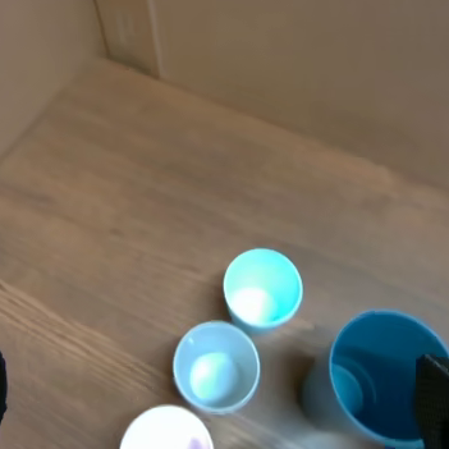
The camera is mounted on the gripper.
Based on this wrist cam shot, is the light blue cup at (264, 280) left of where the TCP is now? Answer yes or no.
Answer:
no
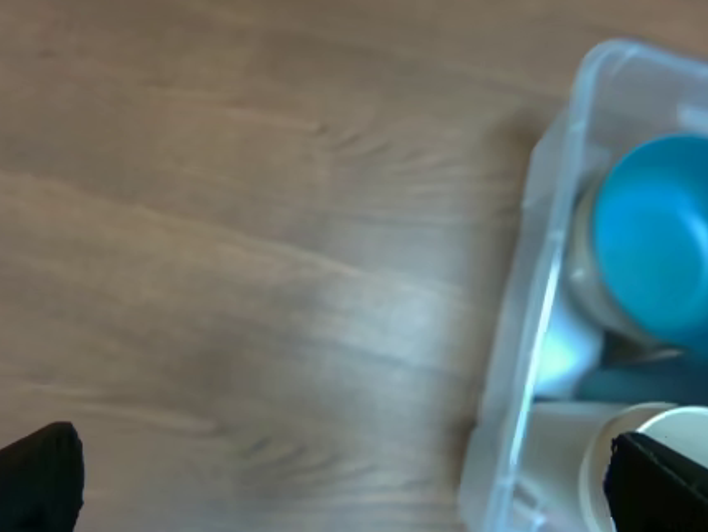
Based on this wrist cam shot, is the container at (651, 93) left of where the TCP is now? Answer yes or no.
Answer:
no
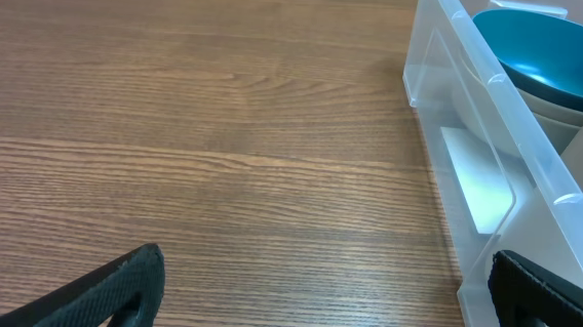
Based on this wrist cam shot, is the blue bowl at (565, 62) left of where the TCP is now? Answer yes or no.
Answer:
no
